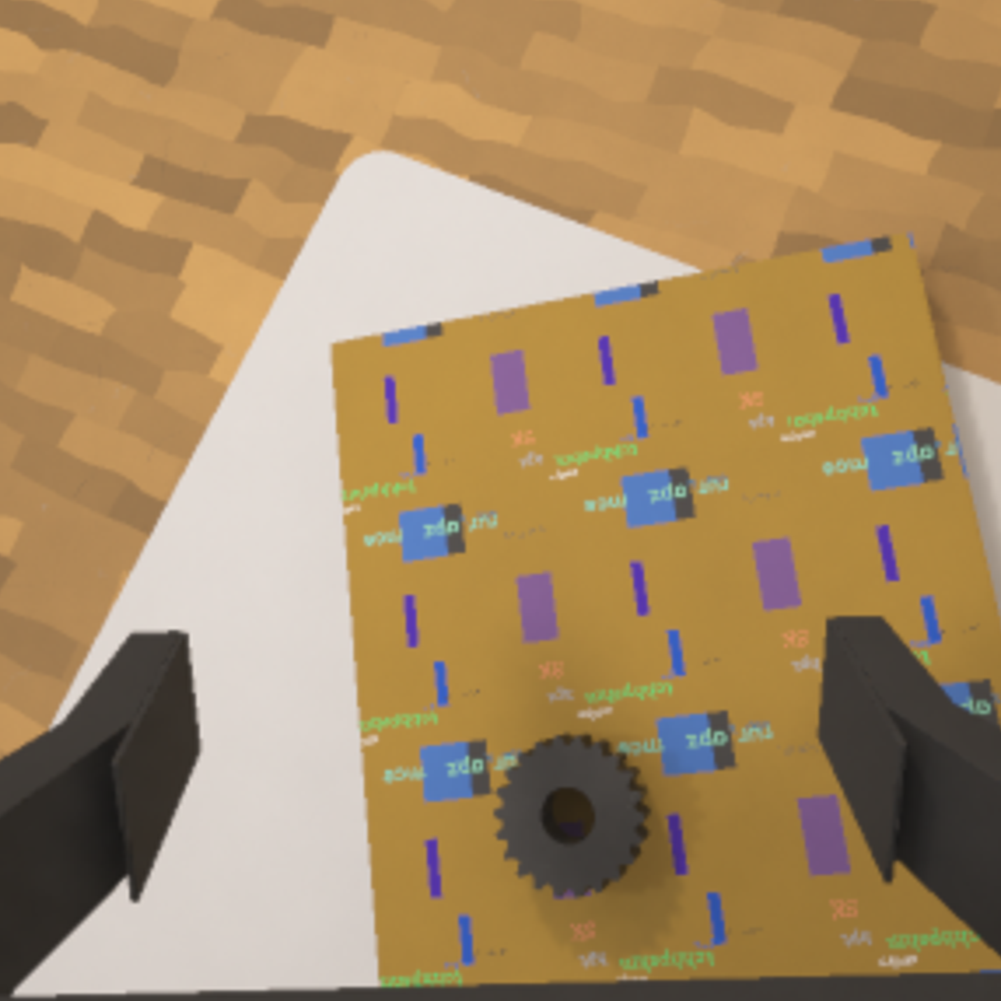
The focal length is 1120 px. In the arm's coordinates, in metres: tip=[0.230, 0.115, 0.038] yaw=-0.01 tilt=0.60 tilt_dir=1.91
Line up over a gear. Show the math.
Gear: at (547, 838)
Going straight down, the gripper lands at: (607, 683)
Offset right in the image: about -0.014 m
Offset up in the image: about -0.036 m
Image right, in the arm's axes = (cos(yaw), sin(yaw)) = (cos(-0.01), sin(-0.01)) = (1.000, -0.010)
Image up, in the arm's axes = (-sin(yaw), cos(yaw)) = (0.010, 1.000)
Move = offset right * image right + offset up * image up = -0.014 * (1.000, -0.010) + (-0.036) * (0.010, 1.000) = (-0.014, -0.036) m
New position = tip + move = (0.230, 0.115) + (-0.014, -0.036) = (0.216, 0.079) m
Distance to move = sqrt((-0.014)^2 + (-0.036)^2) = 0.039 m
Lined up before the move (within 0.02 m)? 0.039 >= 0.02, so no
